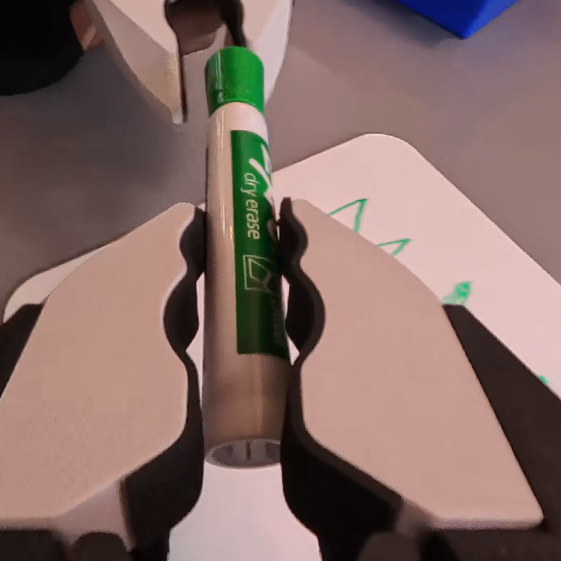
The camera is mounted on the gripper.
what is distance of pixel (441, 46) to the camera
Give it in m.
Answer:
0.382 m.
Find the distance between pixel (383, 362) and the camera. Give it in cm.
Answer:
8.6 cm.
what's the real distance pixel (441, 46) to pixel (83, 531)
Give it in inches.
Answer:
15.5 in.
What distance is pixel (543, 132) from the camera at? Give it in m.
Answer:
0.346 m.
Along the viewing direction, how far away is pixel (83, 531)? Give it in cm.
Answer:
6.4 cm.
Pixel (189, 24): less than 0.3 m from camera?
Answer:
Yes.
